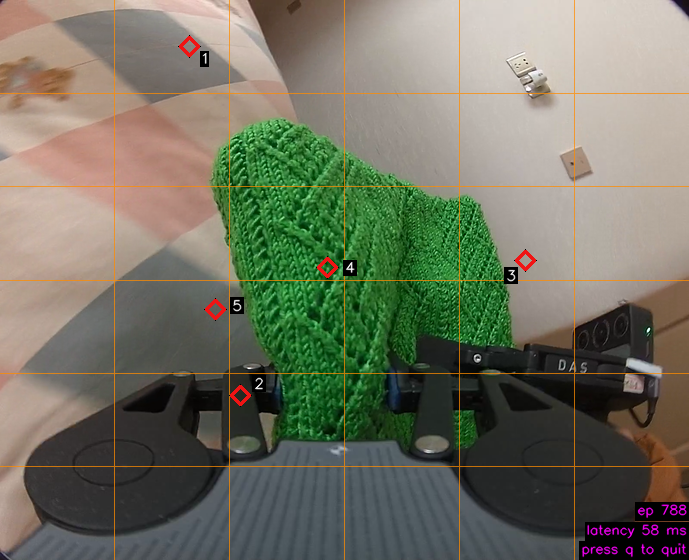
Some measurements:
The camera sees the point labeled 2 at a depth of 8 centimetres.
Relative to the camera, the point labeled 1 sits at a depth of 26 centimetres.
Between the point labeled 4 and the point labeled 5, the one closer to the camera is the point labeled 4.
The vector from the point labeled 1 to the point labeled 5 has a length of 29 centimetres.
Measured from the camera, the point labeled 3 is 97 centimetres away.
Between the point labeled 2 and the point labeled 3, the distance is 112 centimetres.
